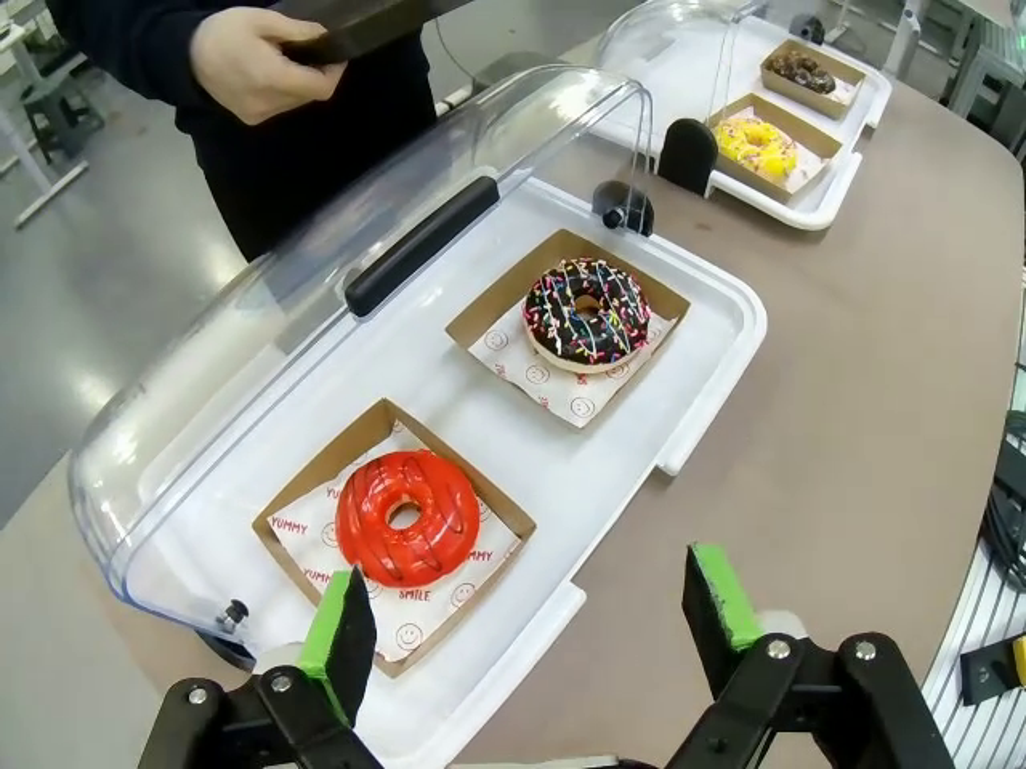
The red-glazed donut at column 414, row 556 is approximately 91 mm in width.
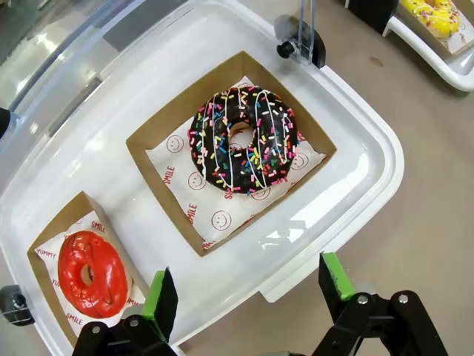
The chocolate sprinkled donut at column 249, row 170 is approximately 90 mm in width.
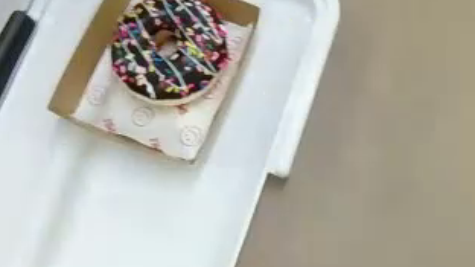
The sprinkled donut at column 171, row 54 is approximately 90 mm in width.
